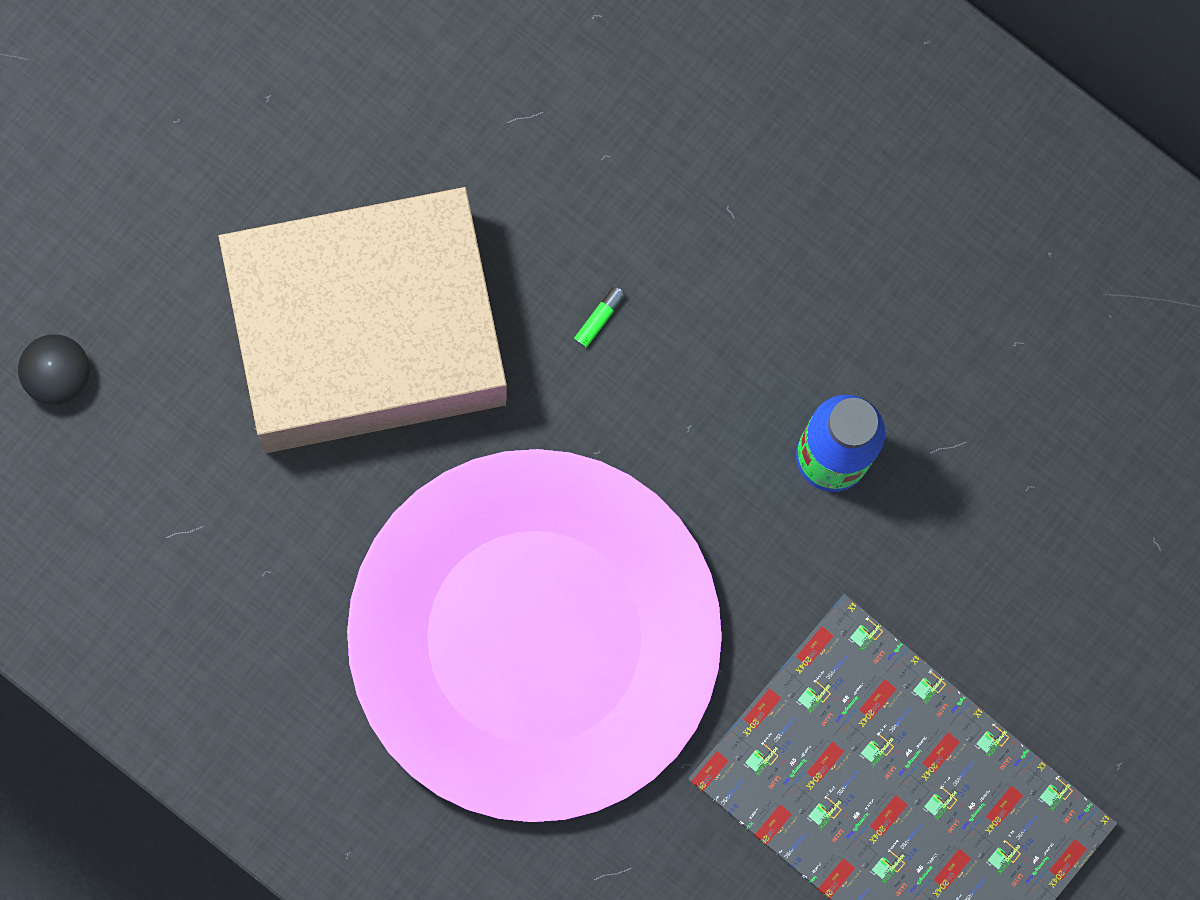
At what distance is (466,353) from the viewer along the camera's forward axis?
2292mm

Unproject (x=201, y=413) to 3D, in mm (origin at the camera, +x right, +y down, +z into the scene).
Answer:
(-262, -24, 2360)

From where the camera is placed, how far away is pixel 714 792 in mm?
2320

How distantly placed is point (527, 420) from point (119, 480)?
27.0 centimetres

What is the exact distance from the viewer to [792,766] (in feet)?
7.62

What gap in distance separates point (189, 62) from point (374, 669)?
427mm

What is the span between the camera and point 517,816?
2304 mm

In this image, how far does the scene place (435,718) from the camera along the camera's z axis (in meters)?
2.33

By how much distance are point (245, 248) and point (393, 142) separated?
15.0 centimetres

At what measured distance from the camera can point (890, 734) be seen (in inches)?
91.71

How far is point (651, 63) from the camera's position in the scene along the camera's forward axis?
240.6 cm

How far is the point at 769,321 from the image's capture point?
2.38m

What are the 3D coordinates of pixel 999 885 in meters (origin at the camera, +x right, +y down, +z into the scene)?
(0.258, 0.281, 2.317)

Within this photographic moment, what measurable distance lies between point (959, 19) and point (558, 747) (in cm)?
56.0
